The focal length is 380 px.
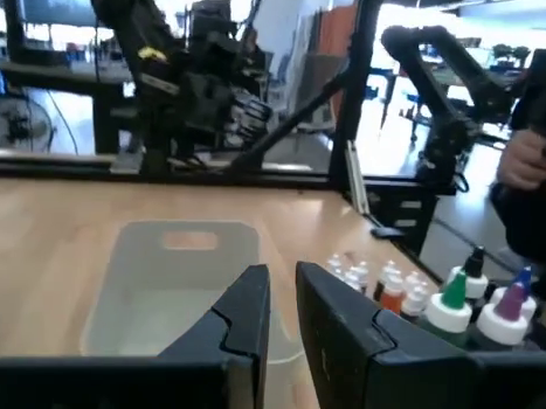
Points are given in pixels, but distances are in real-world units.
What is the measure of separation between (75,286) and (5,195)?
11.81 inches

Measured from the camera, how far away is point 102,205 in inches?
22.84

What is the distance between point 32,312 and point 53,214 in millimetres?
233

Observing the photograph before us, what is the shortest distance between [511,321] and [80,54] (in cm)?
130.3

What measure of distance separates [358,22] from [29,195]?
0.633 meters

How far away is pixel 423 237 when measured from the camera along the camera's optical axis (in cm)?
89.1

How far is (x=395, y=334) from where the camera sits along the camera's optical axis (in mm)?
66

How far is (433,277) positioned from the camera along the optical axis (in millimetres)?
508

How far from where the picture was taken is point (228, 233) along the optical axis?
0.390 meters

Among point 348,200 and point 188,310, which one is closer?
point 188,310

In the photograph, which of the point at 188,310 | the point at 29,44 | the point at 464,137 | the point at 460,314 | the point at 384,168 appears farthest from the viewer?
the point at 29,44

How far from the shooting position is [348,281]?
0.389m

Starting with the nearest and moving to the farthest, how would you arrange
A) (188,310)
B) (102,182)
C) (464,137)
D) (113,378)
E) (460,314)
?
(113,378) → (460,314) → (188,310) → (102,182) → (464,137)

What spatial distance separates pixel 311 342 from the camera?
0.091 metres

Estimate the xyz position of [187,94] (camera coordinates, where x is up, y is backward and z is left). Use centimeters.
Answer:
(14.0, -47.4, 10.9)

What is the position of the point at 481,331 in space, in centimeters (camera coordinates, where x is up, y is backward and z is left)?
(-8.9, -27.7, -14.6)

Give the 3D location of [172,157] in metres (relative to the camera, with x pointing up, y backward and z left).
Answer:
(0.091, -0.718, 0.195)

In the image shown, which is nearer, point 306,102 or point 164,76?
point 164,76

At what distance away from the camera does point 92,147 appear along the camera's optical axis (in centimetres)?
108.5

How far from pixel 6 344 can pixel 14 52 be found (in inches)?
44.80

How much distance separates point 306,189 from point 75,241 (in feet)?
1.499

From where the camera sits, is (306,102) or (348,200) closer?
(306,102)

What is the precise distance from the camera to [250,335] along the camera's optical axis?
65mm
